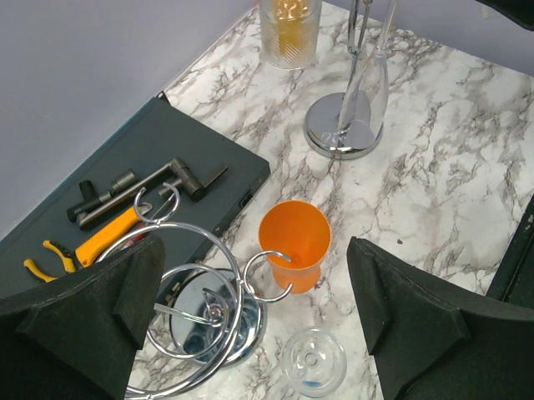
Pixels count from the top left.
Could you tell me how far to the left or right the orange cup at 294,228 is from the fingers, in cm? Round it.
Centering the tool tip on the orange cup at 294,228 calls for a sideways translation of 4 cm right.
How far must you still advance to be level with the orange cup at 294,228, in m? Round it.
The approach depth from the fingertips to the orange cup at 294,228 is about 0.17 m.
